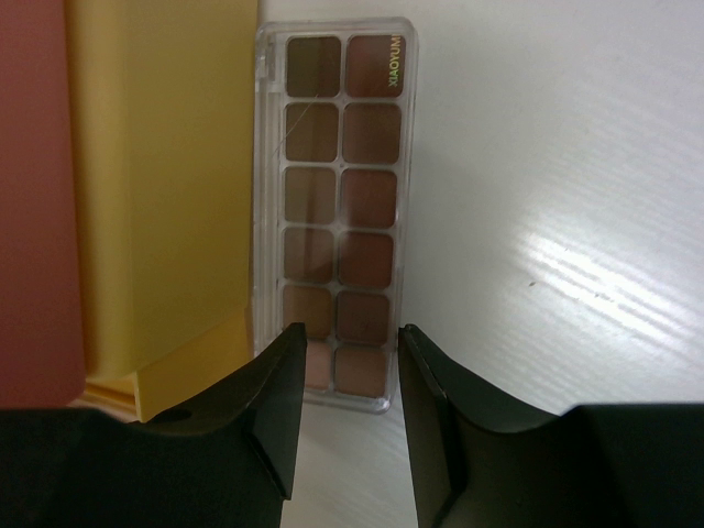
- Estimate the distance between the camera and the point at (578, 360).
A) 9 inches B) 6 inches
- B
- The point at (418, 183) — depth?
A) 15 inches B) 9 inches C) 6 inches D) 3 inches
- C
- In this picture, how far from the camera is the point at (135, 61)?
A) 1 inch B) 2 inches C) 4 inches D) 7 inches
- C
- Using depth, how far is the point at (578, 155) from the point at (660, 86)? Round it.
- 1 inch
- What's the distance between the point at (140, 44) and the point at (474, 248)?
A) 4 inches B) 6 inches C) 3 inches
- A
